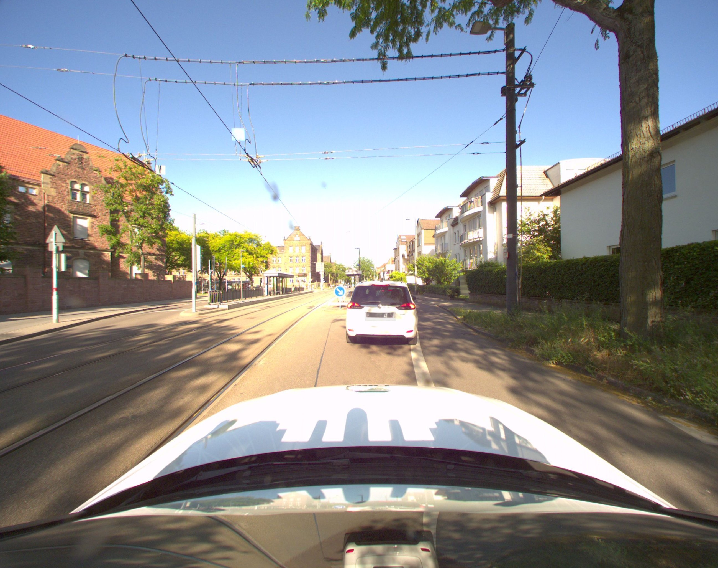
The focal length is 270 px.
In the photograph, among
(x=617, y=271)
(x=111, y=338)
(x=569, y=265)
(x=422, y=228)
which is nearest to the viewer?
(x=617, y=271)

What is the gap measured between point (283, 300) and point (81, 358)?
20657 mm

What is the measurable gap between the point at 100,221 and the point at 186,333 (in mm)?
35481

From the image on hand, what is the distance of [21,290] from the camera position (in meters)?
14.9

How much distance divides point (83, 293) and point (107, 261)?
18.3 metres

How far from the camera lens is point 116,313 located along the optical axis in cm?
1520

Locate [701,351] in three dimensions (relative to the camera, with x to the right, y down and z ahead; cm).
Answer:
(438, 88, 349)

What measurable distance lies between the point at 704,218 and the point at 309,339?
1492 cm

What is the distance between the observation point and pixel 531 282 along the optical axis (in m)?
12.2

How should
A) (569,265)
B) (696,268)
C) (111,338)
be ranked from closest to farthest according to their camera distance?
(696,268)
(111,338)
(569,265)

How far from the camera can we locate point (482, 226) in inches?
1008

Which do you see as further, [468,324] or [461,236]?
[461,236]

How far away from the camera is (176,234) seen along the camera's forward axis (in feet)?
183

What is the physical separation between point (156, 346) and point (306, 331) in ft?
13.0

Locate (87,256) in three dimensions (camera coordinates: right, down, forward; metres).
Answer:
(-31.91, -2.90, 31.04)

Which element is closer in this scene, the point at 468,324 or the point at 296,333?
the point at 296,333

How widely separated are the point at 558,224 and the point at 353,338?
2016 centimetres

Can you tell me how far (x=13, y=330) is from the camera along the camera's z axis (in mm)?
9394

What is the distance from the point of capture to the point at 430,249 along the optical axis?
4961 cm

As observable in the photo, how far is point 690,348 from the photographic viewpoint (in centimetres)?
390

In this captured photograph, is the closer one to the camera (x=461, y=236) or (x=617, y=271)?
(x=617, y=271)

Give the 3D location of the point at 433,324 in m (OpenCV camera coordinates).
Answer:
(2.66, 1.59, 10.32)

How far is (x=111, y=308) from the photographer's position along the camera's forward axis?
60.5 ft
